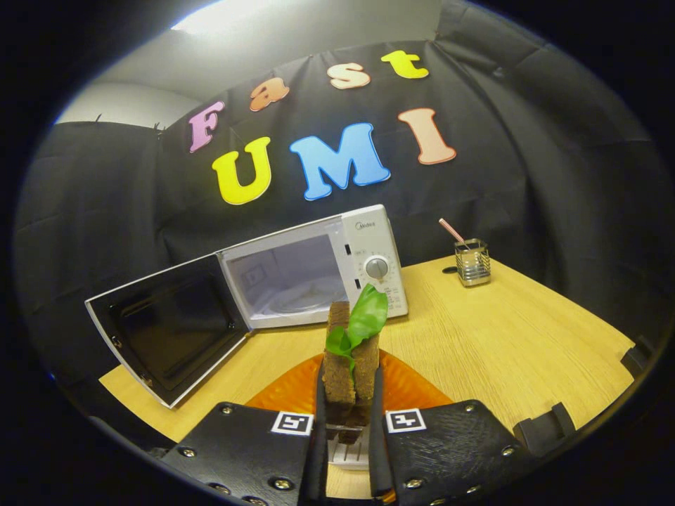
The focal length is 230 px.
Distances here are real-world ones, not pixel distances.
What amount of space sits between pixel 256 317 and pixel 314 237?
29.5 cm

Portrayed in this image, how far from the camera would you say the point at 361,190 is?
2.674 ft

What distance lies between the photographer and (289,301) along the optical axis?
0.586m

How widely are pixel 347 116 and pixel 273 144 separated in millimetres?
333

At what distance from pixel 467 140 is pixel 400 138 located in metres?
0.259

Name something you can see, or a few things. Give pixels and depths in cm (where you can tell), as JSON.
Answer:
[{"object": "metal holder", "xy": [472, 263], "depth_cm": 46.1}, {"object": "brown-bread sandwich", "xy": [351, 365], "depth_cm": 10.7}, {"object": "green leaf", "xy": [363, 319]}, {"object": "straw", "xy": [452, 230], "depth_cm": 51.5}, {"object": "wooden table", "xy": [512, 344], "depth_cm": 22.0}, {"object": "orange plate", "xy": [287, 390], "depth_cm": 8.8}]

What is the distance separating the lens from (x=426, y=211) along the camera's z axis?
769 millimetres

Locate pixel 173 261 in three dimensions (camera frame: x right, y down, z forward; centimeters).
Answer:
(-89.2, 3.9, 101.9)

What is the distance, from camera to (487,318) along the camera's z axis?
0.315 meters

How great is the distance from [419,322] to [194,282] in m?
0.463

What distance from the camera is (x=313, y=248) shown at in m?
0.501

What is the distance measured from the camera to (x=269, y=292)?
25.19 inches

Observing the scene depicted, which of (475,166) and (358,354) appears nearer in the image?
(358,354)

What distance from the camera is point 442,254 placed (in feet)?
2.564

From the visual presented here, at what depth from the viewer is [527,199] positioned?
57.7cm

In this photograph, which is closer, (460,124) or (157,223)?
(460,124)

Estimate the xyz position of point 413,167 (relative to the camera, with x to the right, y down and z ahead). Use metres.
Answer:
(0.273, -0.361, 0.756)

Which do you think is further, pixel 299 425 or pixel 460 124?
pixel 460 124
